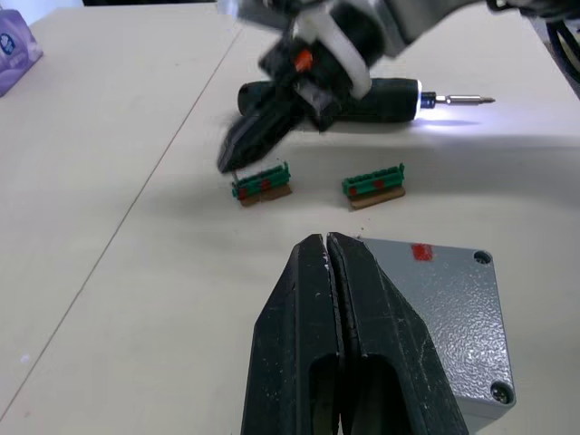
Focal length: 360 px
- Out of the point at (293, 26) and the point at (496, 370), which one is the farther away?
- The point at (293, 26).
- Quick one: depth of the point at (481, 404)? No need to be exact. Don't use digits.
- Twelve centimetres.
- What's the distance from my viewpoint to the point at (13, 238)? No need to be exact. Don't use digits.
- Thirty-one centimetres.
